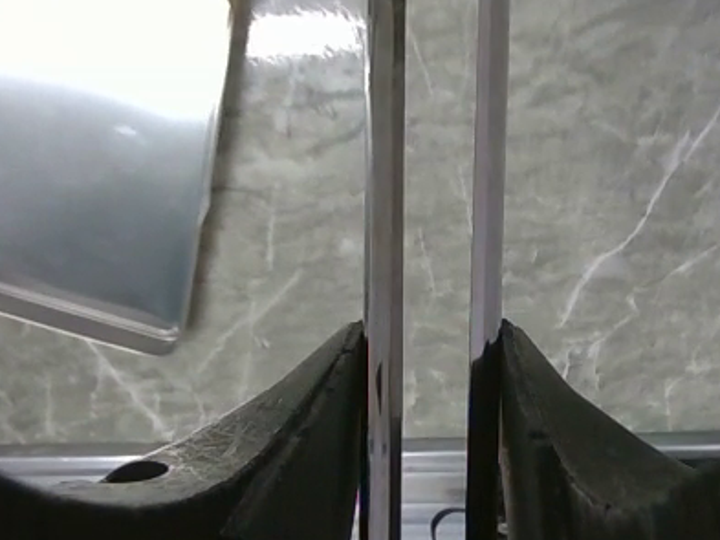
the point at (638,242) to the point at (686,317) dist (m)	0.051
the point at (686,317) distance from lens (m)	0.323
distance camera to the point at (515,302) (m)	0.333
